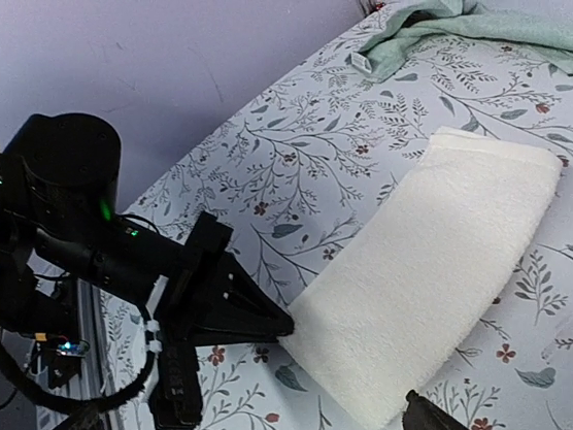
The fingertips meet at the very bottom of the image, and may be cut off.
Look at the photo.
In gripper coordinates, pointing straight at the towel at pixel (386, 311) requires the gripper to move down.
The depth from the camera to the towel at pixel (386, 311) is 23.1 centimeters.
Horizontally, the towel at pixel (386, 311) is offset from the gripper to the right.
